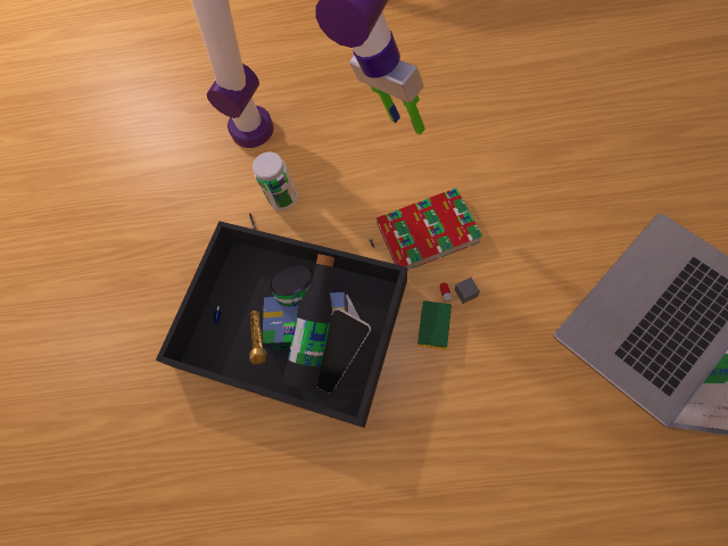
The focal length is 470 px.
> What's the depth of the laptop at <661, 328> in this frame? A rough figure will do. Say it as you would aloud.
eight hundred seventy-one millimetres
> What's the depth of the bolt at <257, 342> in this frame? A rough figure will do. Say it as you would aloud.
eight hundred fifty-nine millimetres
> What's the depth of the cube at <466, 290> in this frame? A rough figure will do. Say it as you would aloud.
nine hundred nine millimetres
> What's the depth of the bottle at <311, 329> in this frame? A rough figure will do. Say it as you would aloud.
eight hundred one millimetres
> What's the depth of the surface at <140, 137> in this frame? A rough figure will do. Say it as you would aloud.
one thousand one hundred sixty-four millimetres
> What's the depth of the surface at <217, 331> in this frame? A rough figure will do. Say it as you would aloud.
nine hundred fifty-five millimetres
